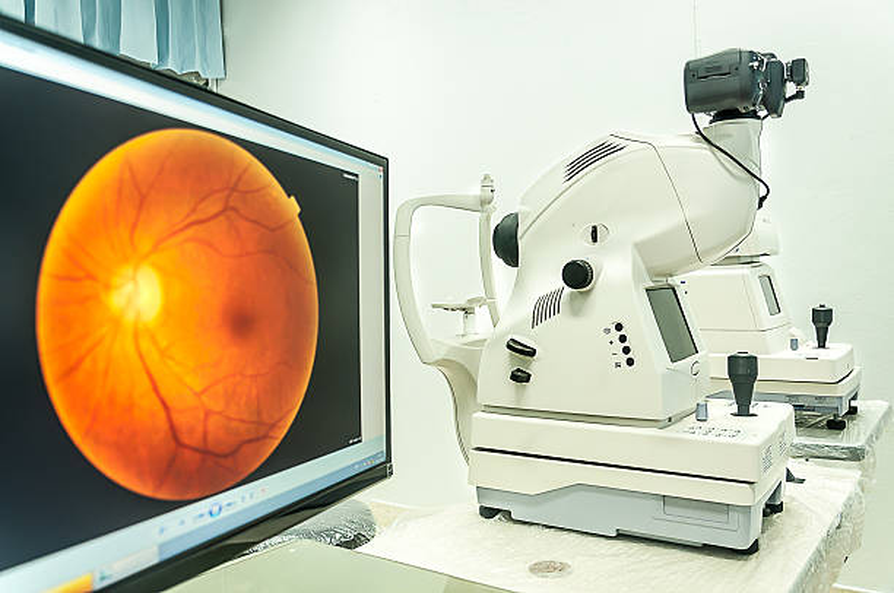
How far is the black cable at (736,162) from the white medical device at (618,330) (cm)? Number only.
25.1
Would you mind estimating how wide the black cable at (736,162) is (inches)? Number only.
0.2
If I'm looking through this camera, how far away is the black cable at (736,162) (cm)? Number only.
129.2
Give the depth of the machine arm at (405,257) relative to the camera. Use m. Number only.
1.425
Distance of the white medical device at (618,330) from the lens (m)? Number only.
1.288
